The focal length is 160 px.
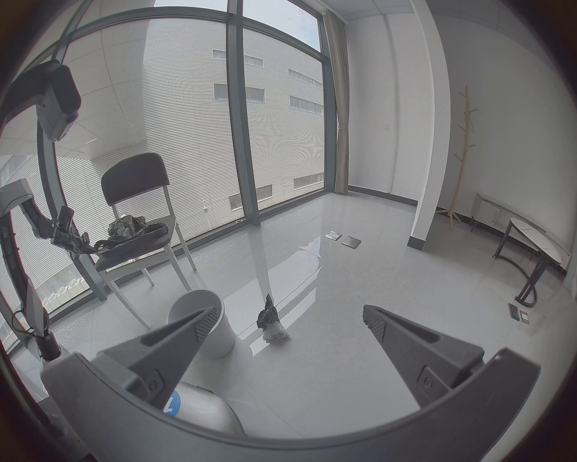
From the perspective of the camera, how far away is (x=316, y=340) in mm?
577

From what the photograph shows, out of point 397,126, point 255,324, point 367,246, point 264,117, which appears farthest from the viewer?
point 397,126

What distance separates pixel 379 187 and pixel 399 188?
11.99 inches

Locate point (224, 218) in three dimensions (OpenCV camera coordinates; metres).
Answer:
(-0.617, -0.118, 1.438)

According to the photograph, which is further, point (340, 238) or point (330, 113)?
point (330, 113)

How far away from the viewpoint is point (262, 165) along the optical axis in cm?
153.6

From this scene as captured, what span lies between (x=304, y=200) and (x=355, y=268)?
1321 millimetres

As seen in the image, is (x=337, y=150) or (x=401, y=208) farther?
(x=337, y=150)

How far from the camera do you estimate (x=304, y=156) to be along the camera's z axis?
76.32 inches

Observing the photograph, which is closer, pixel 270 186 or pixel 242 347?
pixel 242 347

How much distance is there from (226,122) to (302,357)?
1673 mm

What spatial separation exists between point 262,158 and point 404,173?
6.451 ft

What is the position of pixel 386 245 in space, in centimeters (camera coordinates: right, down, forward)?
(79.4, 12.0, 112.8)

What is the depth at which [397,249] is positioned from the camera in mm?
1068

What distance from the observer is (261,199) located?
1.66 meters

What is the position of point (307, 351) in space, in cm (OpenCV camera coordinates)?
(7.9, 49.5, 53.9)

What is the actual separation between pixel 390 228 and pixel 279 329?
54.35 inches

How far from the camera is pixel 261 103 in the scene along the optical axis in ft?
4.13

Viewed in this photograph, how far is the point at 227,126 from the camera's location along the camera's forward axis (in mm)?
1143

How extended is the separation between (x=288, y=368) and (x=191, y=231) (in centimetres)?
124.9

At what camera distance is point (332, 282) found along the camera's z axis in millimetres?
862

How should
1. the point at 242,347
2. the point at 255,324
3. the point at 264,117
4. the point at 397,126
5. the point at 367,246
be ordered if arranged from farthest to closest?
1. the point at 397,126
2. the point at 264,117
3. the point at 367,246
4. the point at 255,324
5. the point at 242,347

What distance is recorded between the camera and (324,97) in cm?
180.8
